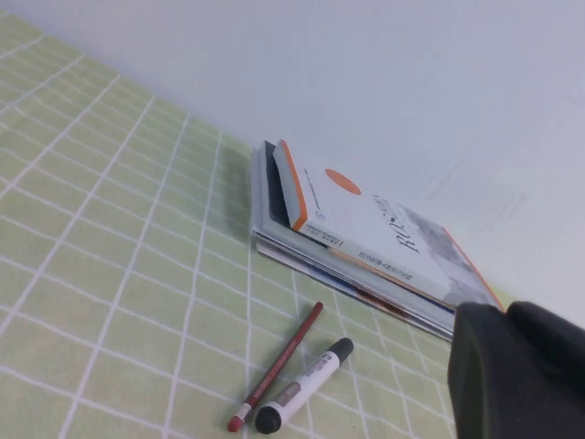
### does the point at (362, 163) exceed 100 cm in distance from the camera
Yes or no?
no

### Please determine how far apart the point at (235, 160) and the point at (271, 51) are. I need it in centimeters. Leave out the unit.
15.2

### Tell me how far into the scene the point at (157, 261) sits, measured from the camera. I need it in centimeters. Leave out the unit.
41.4

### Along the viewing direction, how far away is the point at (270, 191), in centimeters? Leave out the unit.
55.0

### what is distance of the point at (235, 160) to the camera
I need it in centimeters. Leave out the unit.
68.8

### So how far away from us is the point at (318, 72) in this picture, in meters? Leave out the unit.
0.729

